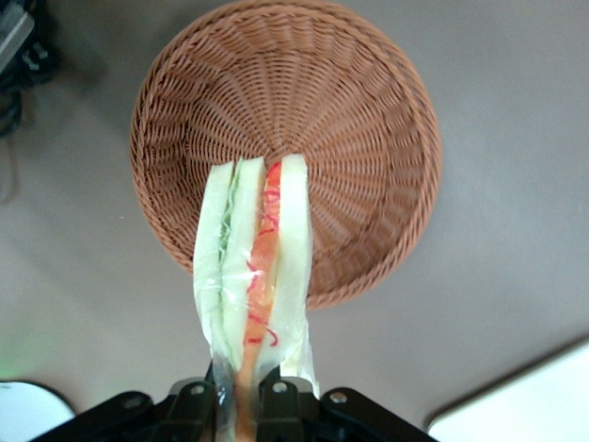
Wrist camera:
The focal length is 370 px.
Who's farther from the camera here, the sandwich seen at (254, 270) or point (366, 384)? Point (366, 384) is farther.
